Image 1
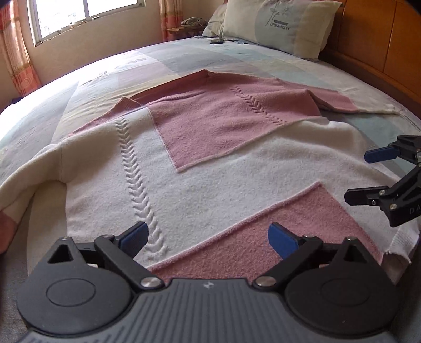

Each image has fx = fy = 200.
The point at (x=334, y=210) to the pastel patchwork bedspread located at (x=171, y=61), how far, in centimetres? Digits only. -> 70.2
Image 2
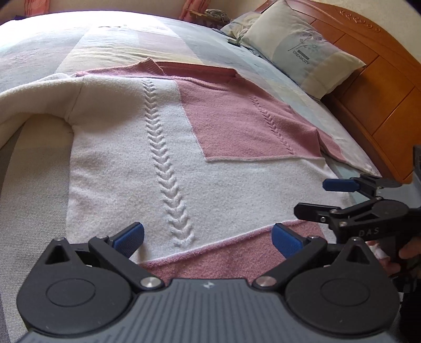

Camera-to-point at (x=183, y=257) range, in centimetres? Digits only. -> 15.1
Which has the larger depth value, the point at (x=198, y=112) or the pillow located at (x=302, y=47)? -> pillow located at (x=302, y=47)
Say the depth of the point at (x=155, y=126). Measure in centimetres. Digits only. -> 23.4
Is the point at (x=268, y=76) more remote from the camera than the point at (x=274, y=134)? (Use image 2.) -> Yes.
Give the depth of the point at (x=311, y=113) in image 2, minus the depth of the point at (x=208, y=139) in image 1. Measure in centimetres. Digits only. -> 31.6
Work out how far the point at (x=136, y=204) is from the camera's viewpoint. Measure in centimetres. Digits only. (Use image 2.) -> 16.3
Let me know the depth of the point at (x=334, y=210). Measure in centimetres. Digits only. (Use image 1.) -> 18.2
